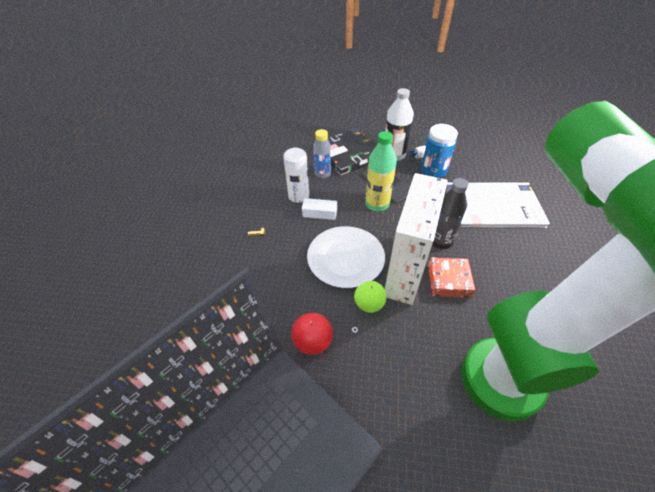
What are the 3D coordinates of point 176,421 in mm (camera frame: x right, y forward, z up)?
(-223, 532, -259)

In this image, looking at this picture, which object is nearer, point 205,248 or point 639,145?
point 639,145

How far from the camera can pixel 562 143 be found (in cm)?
51.3

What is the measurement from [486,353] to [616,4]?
2176 mm

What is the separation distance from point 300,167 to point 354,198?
17.3 cm

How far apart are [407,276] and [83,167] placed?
961mm

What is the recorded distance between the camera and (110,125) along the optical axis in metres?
1.171

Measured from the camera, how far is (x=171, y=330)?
1.500 ft

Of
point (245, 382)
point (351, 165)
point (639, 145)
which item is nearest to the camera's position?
point (639, 145)

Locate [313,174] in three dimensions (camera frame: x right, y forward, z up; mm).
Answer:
(-40, 995, 198)

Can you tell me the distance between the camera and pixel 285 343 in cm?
67.8

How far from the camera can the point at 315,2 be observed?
6.214 feet

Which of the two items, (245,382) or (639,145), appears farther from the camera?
(245,382)

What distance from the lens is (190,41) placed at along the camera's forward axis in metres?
1.596

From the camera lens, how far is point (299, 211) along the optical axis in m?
0.901

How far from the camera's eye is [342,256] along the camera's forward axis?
0.804 metres

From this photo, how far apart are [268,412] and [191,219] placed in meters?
0.513
